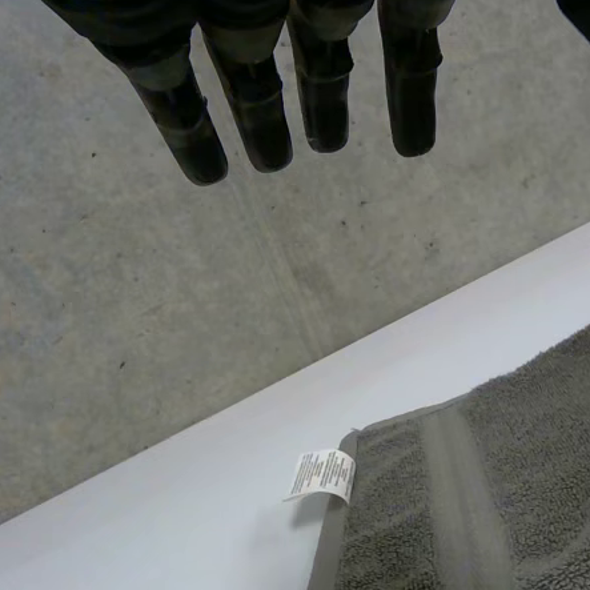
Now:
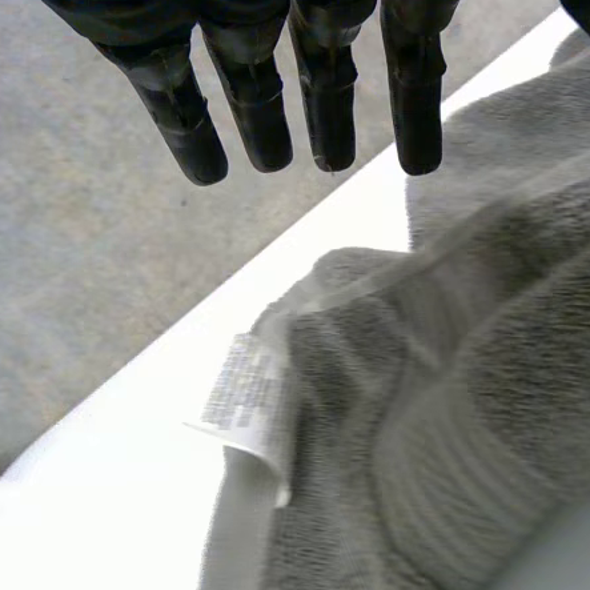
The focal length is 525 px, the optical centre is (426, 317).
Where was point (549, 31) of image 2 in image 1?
[517, 273]
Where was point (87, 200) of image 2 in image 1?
[17, 345]
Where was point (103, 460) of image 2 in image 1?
out of view
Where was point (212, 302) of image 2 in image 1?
[116, 478]
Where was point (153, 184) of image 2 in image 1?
[96, 341]
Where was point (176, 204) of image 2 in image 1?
[113, 365]
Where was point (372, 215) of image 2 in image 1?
[311, 425]
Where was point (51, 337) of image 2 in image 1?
out of view
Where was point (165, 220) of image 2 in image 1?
[96, 379]
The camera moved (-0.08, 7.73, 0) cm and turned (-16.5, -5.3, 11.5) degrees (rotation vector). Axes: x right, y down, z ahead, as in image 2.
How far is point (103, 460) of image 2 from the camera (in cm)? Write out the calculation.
In image 1: out of view, so can't triangulate
Estimated depth ≈ 43.5 cm
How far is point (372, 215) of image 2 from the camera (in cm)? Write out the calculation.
In image 1: (311, 425)
Lens distortion: small
Without the rotation = (311, 425) rotated by (16.5, 5.3, -11.5) degrees = (371, 288)
Parallax in y = 288 - 215 = 73 px
Pixels from centre = 288 - 317 = -29 px
Depth = (focal length * move down - pixels from centre * move ahead) / parallax = (525 * 7.73 - (-29) * 0) / 73 = (4058.25 - 0) / 73 = 4058.25 / 73 = 55.6 cm
